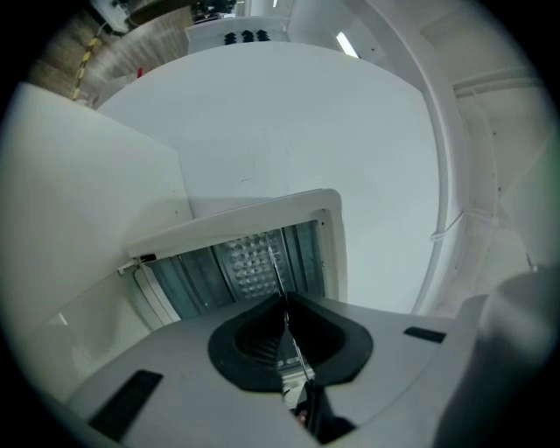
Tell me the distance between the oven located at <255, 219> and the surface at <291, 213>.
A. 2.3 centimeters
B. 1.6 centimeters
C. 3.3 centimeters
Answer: C
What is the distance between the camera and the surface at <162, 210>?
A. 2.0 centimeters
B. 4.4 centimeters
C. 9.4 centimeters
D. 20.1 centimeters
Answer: D
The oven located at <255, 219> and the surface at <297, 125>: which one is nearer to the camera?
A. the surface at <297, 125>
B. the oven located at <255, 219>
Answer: B
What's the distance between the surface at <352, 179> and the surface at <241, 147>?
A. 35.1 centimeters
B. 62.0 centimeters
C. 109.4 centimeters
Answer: A
